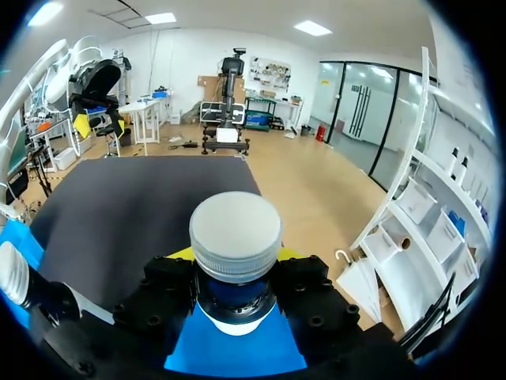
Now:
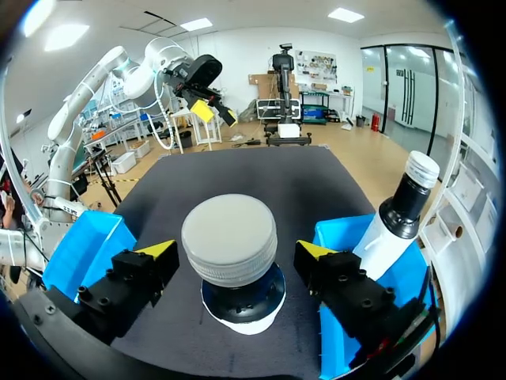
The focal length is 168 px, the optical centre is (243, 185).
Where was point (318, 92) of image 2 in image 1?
[265, 99]
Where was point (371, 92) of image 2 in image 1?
[322, 103]
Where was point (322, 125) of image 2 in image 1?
[265, 132]
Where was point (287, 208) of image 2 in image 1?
[167, 231]
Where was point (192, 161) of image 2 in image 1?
[101, 169]
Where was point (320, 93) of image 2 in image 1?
[267, 100]
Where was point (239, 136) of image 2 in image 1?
[177, 137]
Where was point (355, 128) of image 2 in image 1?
[299, 137]
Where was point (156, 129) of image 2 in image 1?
[98, 124]
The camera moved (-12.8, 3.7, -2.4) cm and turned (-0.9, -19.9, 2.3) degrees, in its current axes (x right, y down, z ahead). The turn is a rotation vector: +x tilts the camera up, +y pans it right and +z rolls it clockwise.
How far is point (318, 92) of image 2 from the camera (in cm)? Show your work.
Match in image 1: (265, 99)
Lens distortion: too large to triangulate
Depth: about 329.2 cm
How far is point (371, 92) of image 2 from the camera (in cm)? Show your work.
Match in image 1: (322, 103)
Lens distortion: too large to triangulate
Depth: about 293.0 cm
